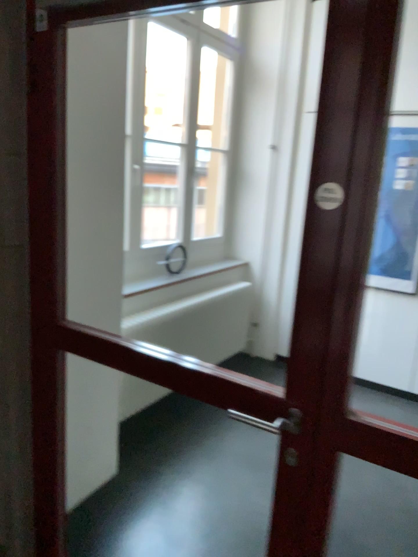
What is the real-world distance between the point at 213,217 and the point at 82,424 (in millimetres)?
2296

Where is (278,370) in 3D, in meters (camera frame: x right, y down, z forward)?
(0.58, 0.80, 3.86)

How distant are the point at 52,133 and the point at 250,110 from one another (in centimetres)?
280

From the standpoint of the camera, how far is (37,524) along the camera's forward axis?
1.86 metres

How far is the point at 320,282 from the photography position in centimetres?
109

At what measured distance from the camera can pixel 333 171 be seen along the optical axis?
1.04 m

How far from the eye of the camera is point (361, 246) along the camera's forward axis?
101 cm

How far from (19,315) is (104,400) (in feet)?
2.89

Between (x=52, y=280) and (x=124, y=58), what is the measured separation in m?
1.08

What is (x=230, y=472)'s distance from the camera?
262cm

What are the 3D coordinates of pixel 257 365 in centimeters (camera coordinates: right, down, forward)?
(42, 80, 400)

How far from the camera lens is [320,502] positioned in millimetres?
1169

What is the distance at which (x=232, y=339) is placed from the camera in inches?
151

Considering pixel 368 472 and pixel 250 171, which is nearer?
pixel 368 472

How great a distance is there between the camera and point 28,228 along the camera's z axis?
160cm

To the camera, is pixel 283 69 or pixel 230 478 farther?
pixel 283 69

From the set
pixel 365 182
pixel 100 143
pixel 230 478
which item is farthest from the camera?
pixel 230 478

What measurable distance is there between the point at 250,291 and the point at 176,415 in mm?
1447

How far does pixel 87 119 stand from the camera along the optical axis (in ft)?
6.44

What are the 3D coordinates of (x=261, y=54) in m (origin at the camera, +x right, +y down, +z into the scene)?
(0.44, -1.80, 3.87)

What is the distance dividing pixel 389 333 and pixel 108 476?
7.76 ft

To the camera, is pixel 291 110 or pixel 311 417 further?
pixel 291 110

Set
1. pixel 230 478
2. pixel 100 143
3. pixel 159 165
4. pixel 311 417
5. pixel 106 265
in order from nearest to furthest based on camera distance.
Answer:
pixel 311 417 < pixel 100 143 < pixel 106 265 < pixel 230 478 < pixel 159 165
